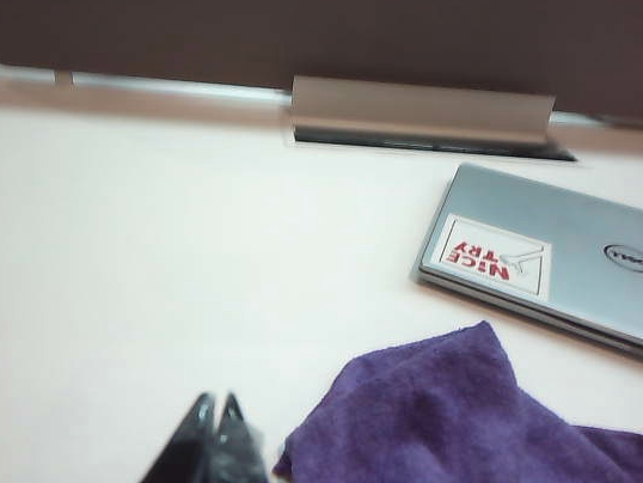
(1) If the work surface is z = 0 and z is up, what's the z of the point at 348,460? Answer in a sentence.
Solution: Measured up from the work surface, the point at 348,460 is at 20 mm.
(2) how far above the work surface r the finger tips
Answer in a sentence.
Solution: The fingertips are 191 mm off the work surface.
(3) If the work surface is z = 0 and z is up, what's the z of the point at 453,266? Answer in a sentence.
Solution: Relative to the work surface, the height of the point at 453,266 is 20 mm.
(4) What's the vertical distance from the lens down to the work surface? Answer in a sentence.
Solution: The lens's height over the work surface is 272 mm.
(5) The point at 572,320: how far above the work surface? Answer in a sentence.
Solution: Measured up from the work surface, the point at 572,320 is at 16 mm.
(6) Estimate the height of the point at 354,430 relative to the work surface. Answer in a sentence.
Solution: The point at 354,430 is 26 mm above the work surface.
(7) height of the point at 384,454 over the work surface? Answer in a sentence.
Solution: Measured up from the work surface, the point at 384,454 is at 22 mm.
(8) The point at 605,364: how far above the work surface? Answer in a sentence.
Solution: Relative to the work surface, the height of the point at 605,364 is 0 mm.
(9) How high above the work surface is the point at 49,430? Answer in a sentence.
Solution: Relative to the work surface, the height of the point at 49,430 is 0 mm.
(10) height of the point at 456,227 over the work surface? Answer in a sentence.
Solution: Measured up from the work surface, the point at 456,227 is at 21 mm.
